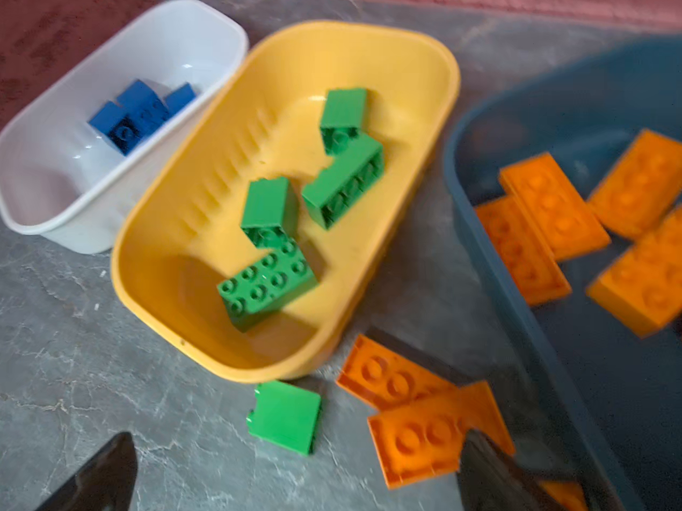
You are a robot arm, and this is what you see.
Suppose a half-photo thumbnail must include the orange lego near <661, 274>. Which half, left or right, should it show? right
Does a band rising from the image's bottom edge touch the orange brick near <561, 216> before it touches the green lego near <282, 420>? no
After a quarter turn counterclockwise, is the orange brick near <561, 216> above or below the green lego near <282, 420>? above
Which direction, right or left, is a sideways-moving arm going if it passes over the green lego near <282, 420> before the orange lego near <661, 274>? right
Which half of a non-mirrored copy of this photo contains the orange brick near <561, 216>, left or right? right
